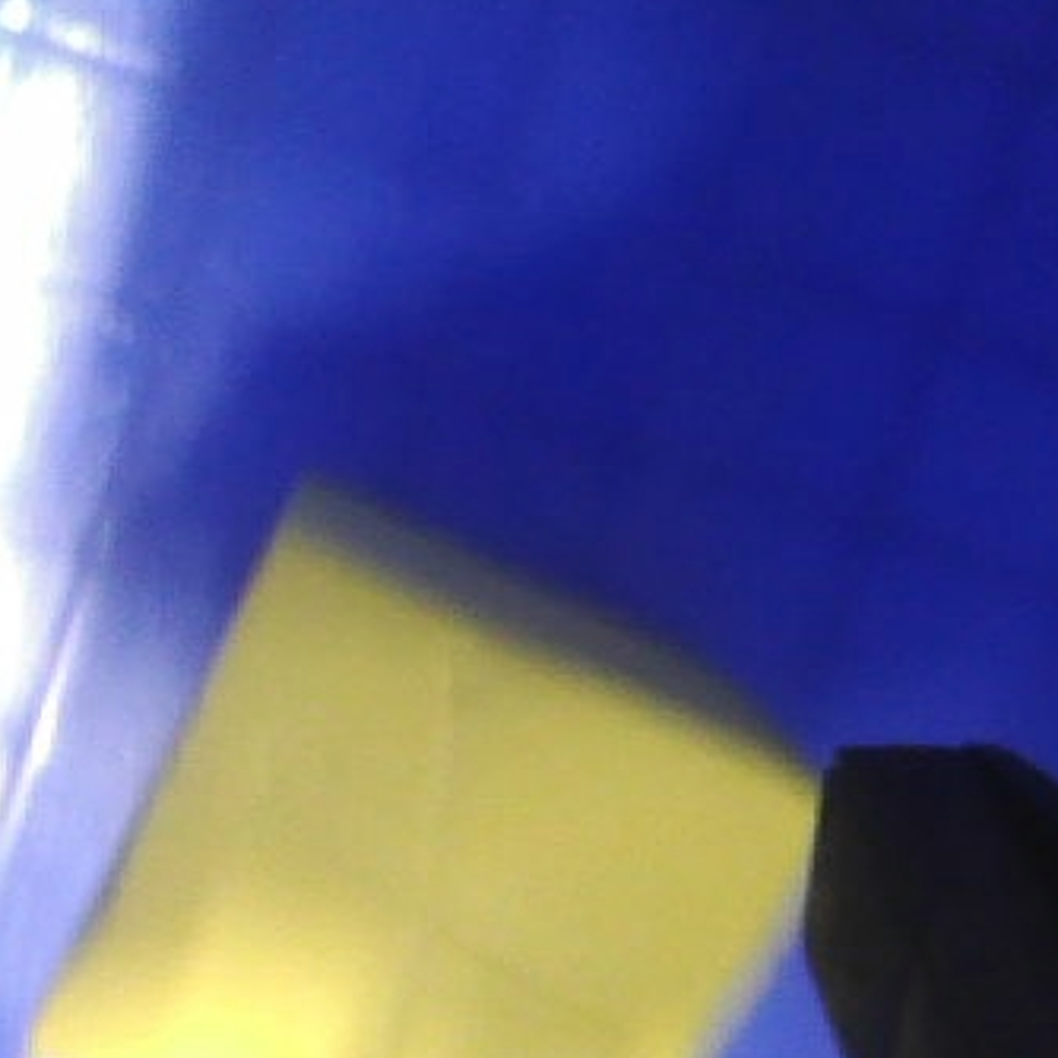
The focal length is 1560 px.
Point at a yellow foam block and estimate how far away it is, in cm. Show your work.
Position in the image: (445, 917)
Edges: (162, 783), (710, 1053)
Apparent size = √((710 - 162)² + (1053 - 783)²) = 611 px
Physical size ≈ 5.1 cm
Depth = focal length × physical size / apparent size = 1560 × 5.1 / 611 = 13.0 cm
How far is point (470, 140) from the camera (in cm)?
18.6
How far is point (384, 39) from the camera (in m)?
0.180
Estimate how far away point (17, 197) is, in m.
0.190
